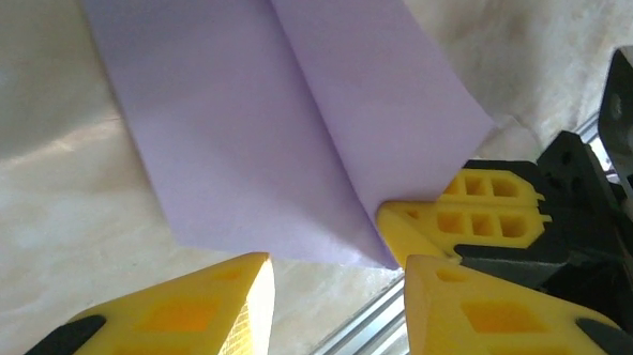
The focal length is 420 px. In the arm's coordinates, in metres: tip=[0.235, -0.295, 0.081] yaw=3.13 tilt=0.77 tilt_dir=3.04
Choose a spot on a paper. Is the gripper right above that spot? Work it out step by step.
Paper: at (262, 155)
Spot straight below the gripper: (194, 151)
Offset right in the image ≈ 0.025 m
Offset up in the image ≈ -0.013 m
Image right, in the arm's axes = (cos(yaw), sin(yaw)) = (cos(3.13), sin(3.13)) = (-1.000, 0.012)
Image up, in the arm's axes = (-sin(yaw), cos(yaw)) = (-0.012, -1.000)
Move = offset right · image right + offset up · image up = 0.025 · (-1.000, 0.012) + (-0.013) · (-0.012, -1.000) = (-0.025, 0.013) m
Goal = tip + move = (0.235, -0.295) + (-0.025, 0.013) = (0.210, -0.282) m
Length of the move = √((-0.025)² + 0.013²) = 0.028 m
Lined up (within 0.02 m)? 0.028 ≥ 0.02, so no
